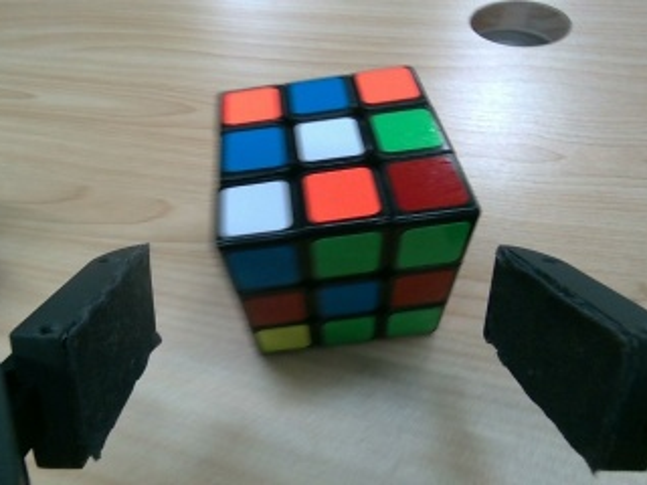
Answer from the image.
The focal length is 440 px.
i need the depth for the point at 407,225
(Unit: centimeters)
9.3 cm.
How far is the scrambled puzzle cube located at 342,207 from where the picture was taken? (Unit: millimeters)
93 mm.
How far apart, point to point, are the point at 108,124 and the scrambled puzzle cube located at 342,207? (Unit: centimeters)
16.7 cm.
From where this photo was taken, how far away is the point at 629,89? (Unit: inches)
8.0 in.
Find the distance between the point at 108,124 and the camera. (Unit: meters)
0.208 m.
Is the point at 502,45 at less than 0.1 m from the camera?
No.
